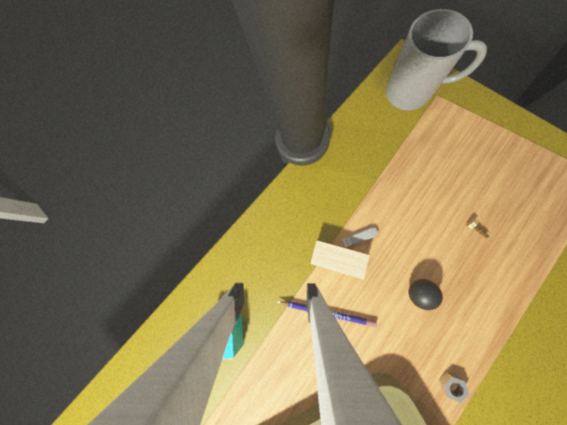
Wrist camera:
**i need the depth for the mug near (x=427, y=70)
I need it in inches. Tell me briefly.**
Around 11.6 inches.

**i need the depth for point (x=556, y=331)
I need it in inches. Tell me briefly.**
Around 11.6 inches.

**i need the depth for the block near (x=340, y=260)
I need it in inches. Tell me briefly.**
Around 12.6 inches.

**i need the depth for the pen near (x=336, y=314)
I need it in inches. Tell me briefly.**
Around 12.9 inches.

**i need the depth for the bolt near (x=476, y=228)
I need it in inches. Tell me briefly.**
Around 12.6 inches.

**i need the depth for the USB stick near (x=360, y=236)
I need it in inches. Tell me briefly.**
Around 13.4 inches.

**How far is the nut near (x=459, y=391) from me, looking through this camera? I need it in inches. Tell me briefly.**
The depth is 11.5 inches.

